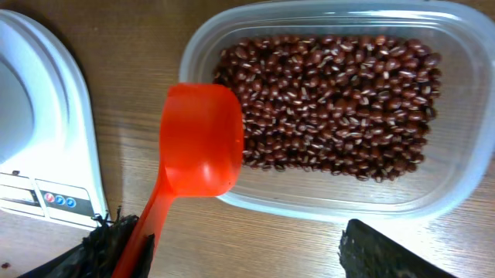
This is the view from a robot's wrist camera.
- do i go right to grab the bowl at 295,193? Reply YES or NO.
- YES
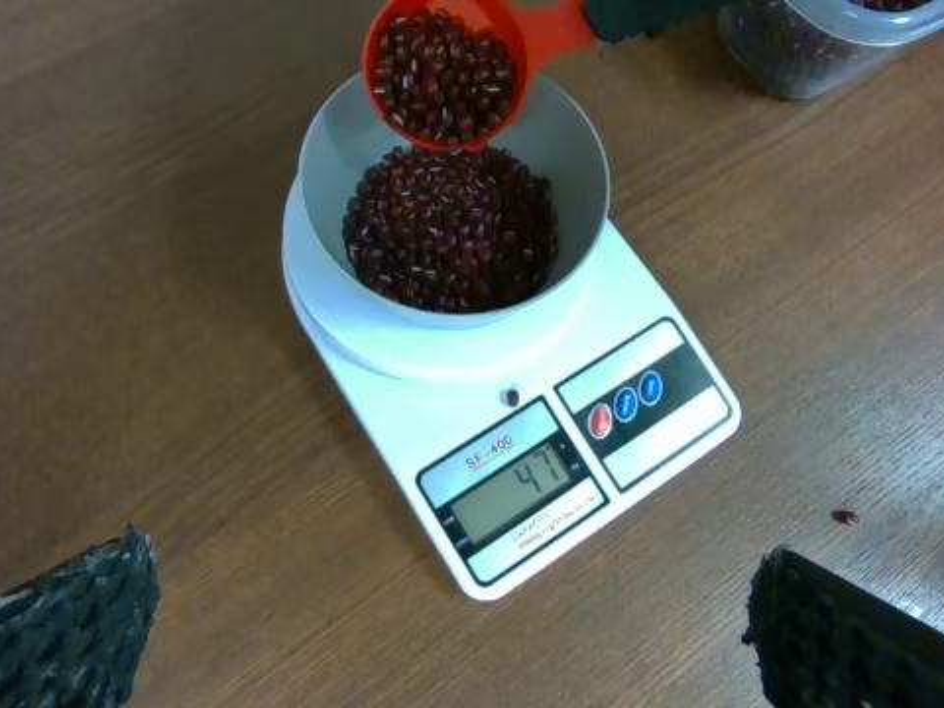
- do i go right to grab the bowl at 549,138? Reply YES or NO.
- YES
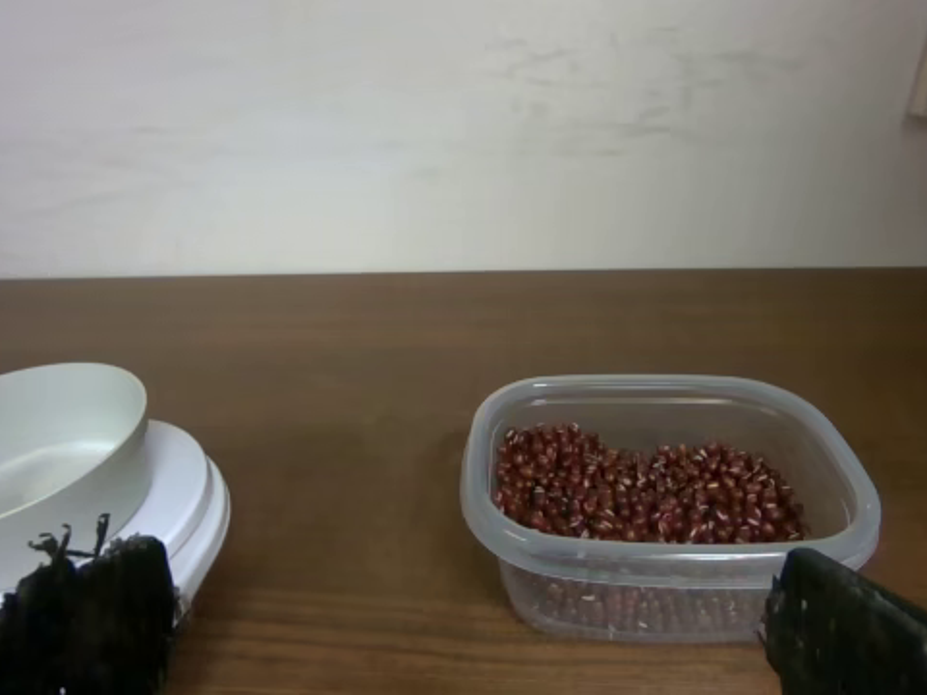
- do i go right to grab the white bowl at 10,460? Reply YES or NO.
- NO
